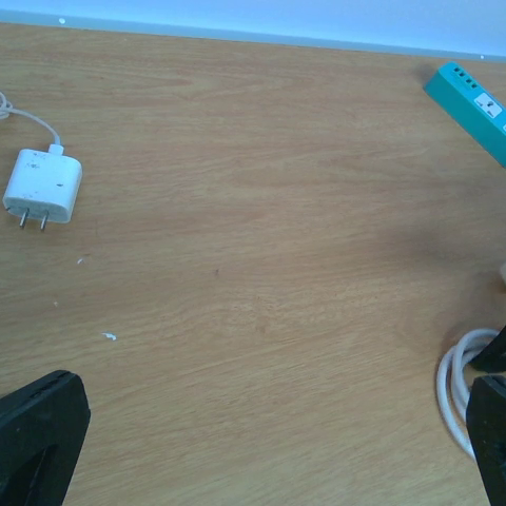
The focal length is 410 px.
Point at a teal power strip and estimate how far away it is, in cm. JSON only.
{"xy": [500, 132], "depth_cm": 51.0}
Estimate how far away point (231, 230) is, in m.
0.351
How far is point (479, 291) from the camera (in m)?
0.414
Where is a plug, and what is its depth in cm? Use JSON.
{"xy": [42, 187], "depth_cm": 28.5}
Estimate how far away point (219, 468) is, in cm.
26.7
